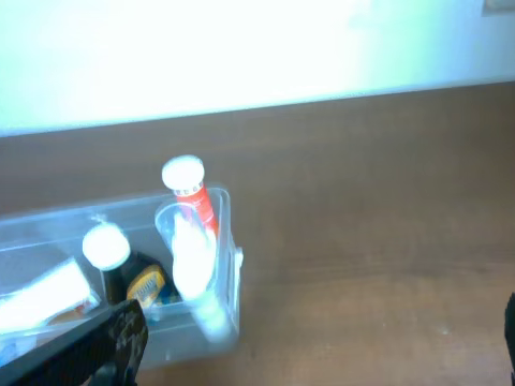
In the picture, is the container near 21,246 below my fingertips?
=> No.
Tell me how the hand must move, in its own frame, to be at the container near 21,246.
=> In the end effector's own frame, reaching the container near 21,246 takes a move of 12 inches left, 5 inches down and 9 inches forward.
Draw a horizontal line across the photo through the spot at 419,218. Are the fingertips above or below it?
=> The fingertips appear below the spot at 419,218 in the photo.
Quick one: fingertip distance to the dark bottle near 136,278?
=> About 10 inches from the dark bottle near 136,278.
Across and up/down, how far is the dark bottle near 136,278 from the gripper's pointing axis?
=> Move the gripper 6 inches left and 5 inches down.
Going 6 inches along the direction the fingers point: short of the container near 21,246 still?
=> Yes.
